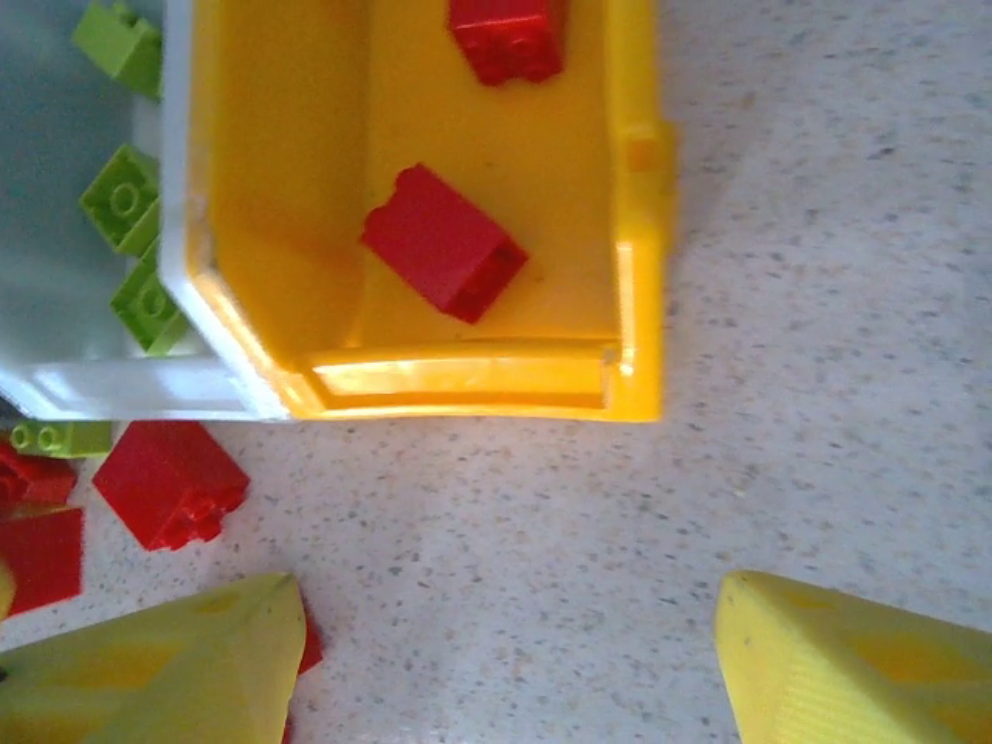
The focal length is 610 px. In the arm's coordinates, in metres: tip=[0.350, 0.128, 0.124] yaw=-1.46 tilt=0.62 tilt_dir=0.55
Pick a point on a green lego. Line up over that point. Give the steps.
Green lego: at (115, 37)
Spot straight below the gripper: (607, 513)
Offset right in the image ≈ -0.178 m
Offset up in the image ≈ 0.181 m
Image right, in the arm's axes = (cos(yaw), sin(yaw)) = (cos(-1.46), sin(-1.46)) = (0.111, -0.994)
Image up, in the arm's axes = (-sin(yaw), cos(yaw)) = (0.994, 0.111)
Move = offset right × image right + offset up × image up = -0.178 × (0.111, -0.994) + 0.181 × (0.994, 0.111) = (0.160, 0.197) m
Target = tip + move = (0.350, 0.128) + (0.160, 0.197) = (0.510, 0.325) m
Distance to move = √(0.160² + 0.197²) = 0.254 m
Lined up already (within 0.02 m)? 0.254 ≥ 0.02, so no
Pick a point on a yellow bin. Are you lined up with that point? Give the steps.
Yellow bin: at (321, 96)
Spot straight below the gripper: (607, 513)
Offset right in the image ≈ -0.087 m
Offset up in the image ≈ 0.140 m
Image right, in the arm's axes = (cos(yaw), sin(yaw)) = (cos(-1.46), sin(-1.46)) = (0.111, -0.994)
Image up, in the arm's axes = (-sin(yaw), cos(yaw)) = (0.994, 0.111)
Move = offset right × image right + offset up × image up = -0.087 × (0.111, -0.994) + 0.140 × (0.994, 0.111) = (0.130, 0.102) m
Target = tip + move = (0.350, 0.128) + (0.130, 0.102) = (0.480, 0.230) m
Distance to move = √(0.130² + 0.102²) = 0.165 m
Lined up (within 0.02 m)? 0.165 ≥ 0.02, so no
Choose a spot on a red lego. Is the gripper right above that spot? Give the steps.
Red lego: at (436, 239)
Spot straight below the gripper: (607, 513)
Offset right in the image ≈ -0.045 m
Offset up in the image ≈ 0.086 m
Image right, in the arm's axes = (cos(yaw), sin(yaw)) = (cos(-1.46), sin(-1.46)) = (0.111, -0.994)
Image up, in the arm's axes = (-sin(yaw), cos(yaw)) = (0.994, 0.111)
Move = offset right × image right + offset up × image up = -0.045 × (0.111, -0.994) + 0.086 × (0.994, 0.111) = (0.080, 0.054) m
Target = tip + move = (0.350, 0.128) + (0.080, 0.054) = (0.430, 0.182) m
Distance to move = √(0.080² + 0.054²) = 0.097 m
Lined up (within 0.02 m)? 0.097 ≥ 0.02, so no
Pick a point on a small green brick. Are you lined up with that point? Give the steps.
Small green brick: at (67, 440)
Spot straight below the gripper: (607, 513)
Offset right in the image ≈ -0.221 m
Offset up in the image ≈ 0.026 m
Image right, in the arm's axes = (cos(yaw), sin(yaw)) = (cos(-1.46), sin(-1.46)) = (0.111, -0.994)
Image up, in the arm's axes = (-sin(yaw), cos(yaw)) = (0.994, 0.111)
Move = offset right × image right + offset up × image up = -0.221 × (0.111, -0.994) + 0.026 × (0.994, 0.111) = (0.001, 0.223) m
Target = tip + move = (0.350, 0.128) + (0.001, 0.223) = (0.351, 0.351) m
Distance to move = √(0.001² + 0.223²) = 0.223 m
Lined up (within 0.02 m)? 0.223 ≥ 0.02, so no
